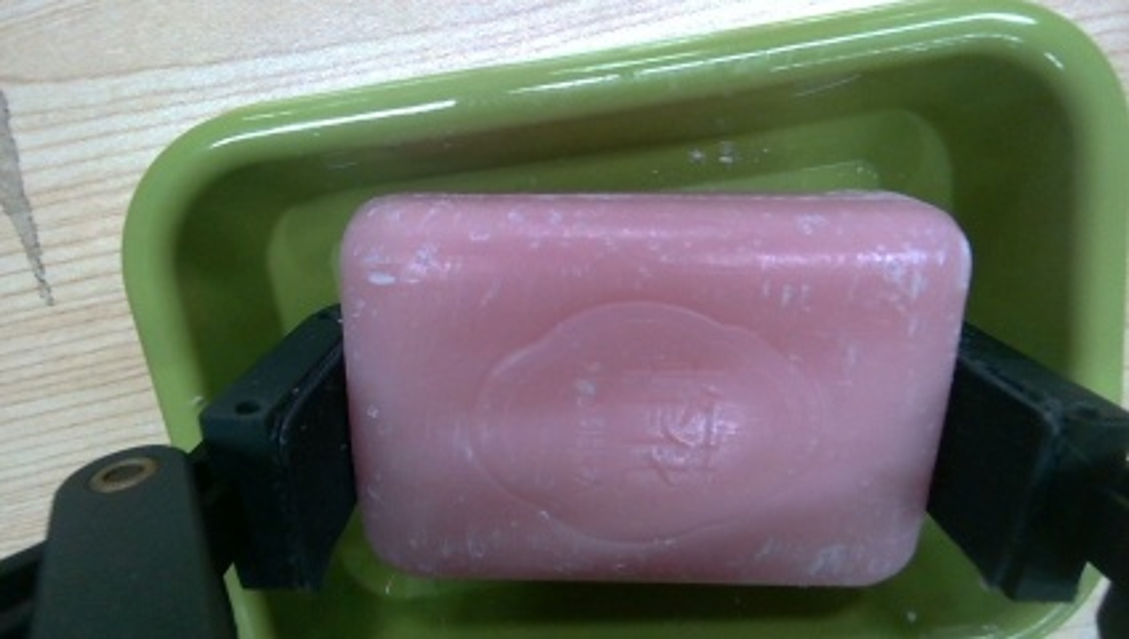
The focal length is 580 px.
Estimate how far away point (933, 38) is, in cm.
6.6
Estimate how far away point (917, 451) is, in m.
0.069
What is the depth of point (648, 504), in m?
0.071
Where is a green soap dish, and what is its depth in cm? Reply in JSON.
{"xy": [946, 102], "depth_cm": 7.9}
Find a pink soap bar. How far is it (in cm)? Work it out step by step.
Location: (648, 366)
Edges: (350, 390), (946, 390)
Apparent size = 946 − 350 = 596 px
Actual size ≈ 7.1 cm
Distance from the camera = focal length × actual size / apparent size = 580 × 7.1 / 596 = 6.9 cm
